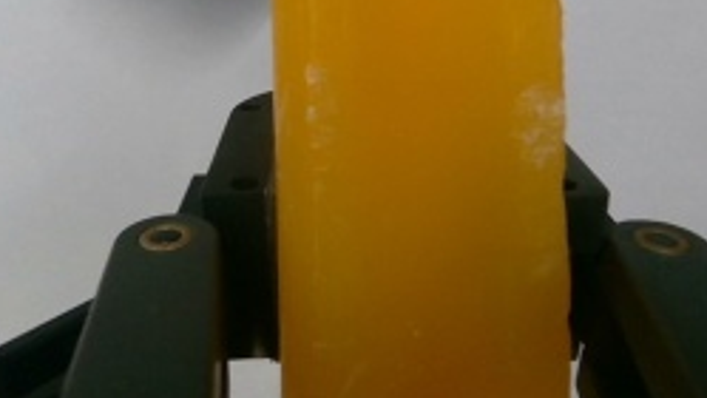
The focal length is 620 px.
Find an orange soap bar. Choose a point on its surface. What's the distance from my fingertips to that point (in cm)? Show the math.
Where the fingertips would meet: at (393, 170), depth: about 11.2 cm
Orange soap bar: at (418, 58), depth: about 7.2 cm
Ahead = object depth - fingertip depth = 7.2 - 11.2 = -4.0 cm
Right of the fingertips: about 0.0 cm
Down from the fingertips: about -1.4 cm
Straight-line distance = sqrt(ahead^2 + right^2 + down^2) = sqrt((-4.0)^2 + 0.0^2 + (-1.4)^2) = 4.2 cm
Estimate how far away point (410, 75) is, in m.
0.072
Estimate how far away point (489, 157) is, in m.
0.073
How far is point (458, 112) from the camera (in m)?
0.072
